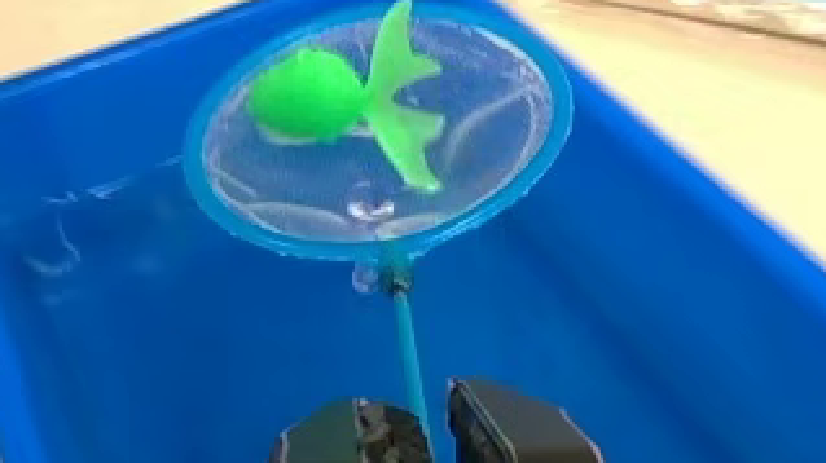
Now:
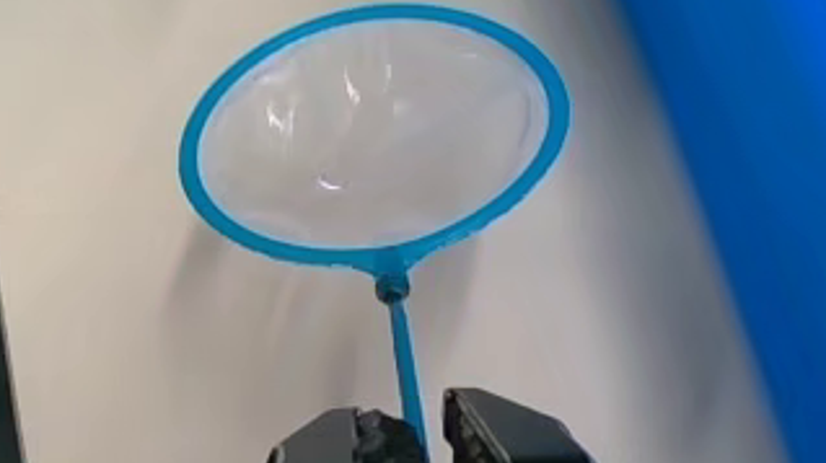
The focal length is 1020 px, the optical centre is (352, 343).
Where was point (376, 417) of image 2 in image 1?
on the gripper
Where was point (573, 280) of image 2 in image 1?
out of view
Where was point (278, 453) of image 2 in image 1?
on the gripper
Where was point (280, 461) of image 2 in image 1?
on the gripper
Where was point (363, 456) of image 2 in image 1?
on the gripper
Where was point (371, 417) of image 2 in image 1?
on the gripper
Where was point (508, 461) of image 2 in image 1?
on the gripper
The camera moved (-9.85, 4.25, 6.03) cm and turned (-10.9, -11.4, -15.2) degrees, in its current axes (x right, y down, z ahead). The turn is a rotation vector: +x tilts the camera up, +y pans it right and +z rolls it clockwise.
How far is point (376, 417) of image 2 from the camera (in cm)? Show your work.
Same point in image 1: it moves with the camera, so can't triangulate
Estimated depth ≈ 8.7 cm
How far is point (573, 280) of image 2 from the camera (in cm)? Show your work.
Same point in image 1: out of view, so can't triangulate
Estimated depth ≈ 21.8 cm
